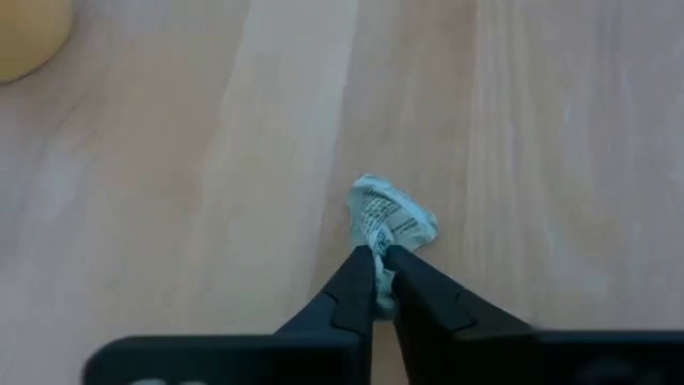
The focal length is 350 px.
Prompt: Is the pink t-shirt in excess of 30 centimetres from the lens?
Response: I don't see any pink t-shirt in this image.

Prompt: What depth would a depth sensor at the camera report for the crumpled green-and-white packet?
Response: It's about 11.1 centimetres away.

